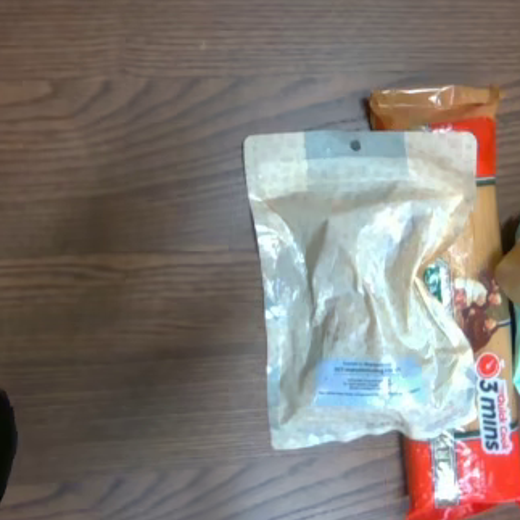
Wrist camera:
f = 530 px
**Question:** Looking at the image, how far left or right of the fingertips is the packet @ (361,197)? (in centimeters) No need to be exact.
**Answer:** 5 cm right, more or less.

**Question:** Could you estimate how far the packet @ (361,197) is from the camera? (in centimeters) No need to be exact.
**Answer:** I'd estimate 35 cm.

